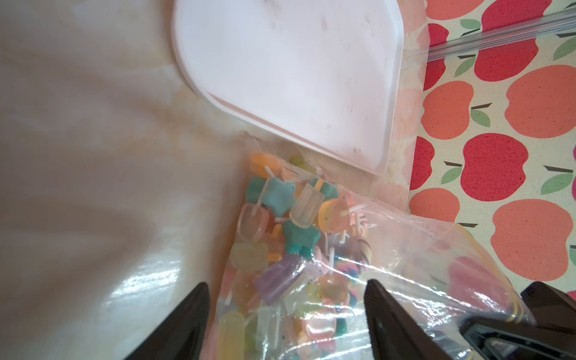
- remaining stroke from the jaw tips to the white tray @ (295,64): 13.2 centimetres
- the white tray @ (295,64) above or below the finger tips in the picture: above
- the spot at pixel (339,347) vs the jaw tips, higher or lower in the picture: lower
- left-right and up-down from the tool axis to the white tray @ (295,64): 0.9 centimetres to the right, 9.0 centimetres up
